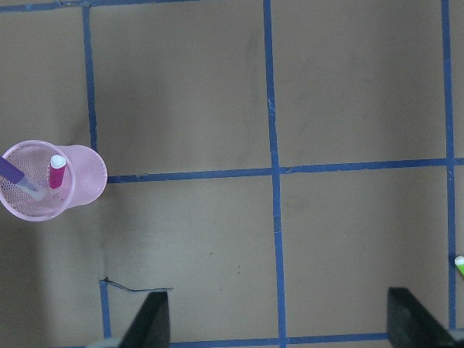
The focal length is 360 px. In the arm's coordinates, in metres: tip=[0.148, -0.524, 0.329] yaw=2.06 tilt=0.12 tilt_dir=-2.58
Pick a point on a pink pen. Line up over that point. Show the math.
Pink pen: pixel (57, 162)
Where the gripper would land: (261, 212)
Error right in the image: about -0.217 m
Error up in the image: about 0.071 m
Image right, in the arm's axes = (cos(yaw), sin(yaw)) = (cos(2.06), sin(2.06)) = (-0.470, 0.883)
Image up, in the arm's axes = (-sin(yaw), cos(yaw)) = (-0.883, -0.470)
Move = error right * image right + error up * image up = -0.217 * (-0.470, 0.883) + 0.071 * (-0.883, -0.470) = (0.039, -0.225) m
Goal = tip + move = (0.148, -0.524) + (0.039, -0.225) = (0.187, -0.749) m
Distance to move = sqrt(0.039^2 + (-0.225)^2) = 0.228 m
Lined up before the move (within 0.02 m)? 0.228 >= 0.02, so no
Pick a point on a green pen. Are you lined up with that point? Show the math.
Green pen: pixel (462, 264)
Where the gripper would land: (261, 212)
Error right in the image: about 0.270 m
Error up in the image: about -0.076 m
Image right, in the arm's axes = (cos(yaw), sin(yaw)) = (cos(2.06), sin(2.06)) = (-0.470, 0.883)
Image up, in the arm's axes = (-sin(yaw), cos(yaw)) = (-0.883, -0.470)
Move = error right * image right + error up * image up = 0.270 * (-0.470, 0.883) + (-0.076) * (-0.883, -0.470) = (-0.060, 0.274) m
Goal = tip + move = (0.148, -0.524) + (-0.060, 0.274) = (0.088, -0.250) m
Distance to move = sqrt((-0.060)^2 + 0.274^2) = 0.280 m
Lined up (within 0.02 m)? 0.280 >= 0.02, so no
